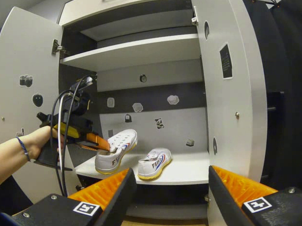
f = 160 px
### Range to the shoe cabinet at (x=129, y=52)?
~46.0cm

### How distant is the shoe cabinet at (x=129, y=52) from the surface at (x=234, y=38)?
~40.1cm

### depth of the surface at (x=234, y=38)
~11.5cm

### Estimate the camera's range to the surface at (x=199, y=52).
~49.3cm

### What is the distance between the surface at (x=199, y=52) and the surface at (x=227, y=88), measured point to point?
~39.4cm

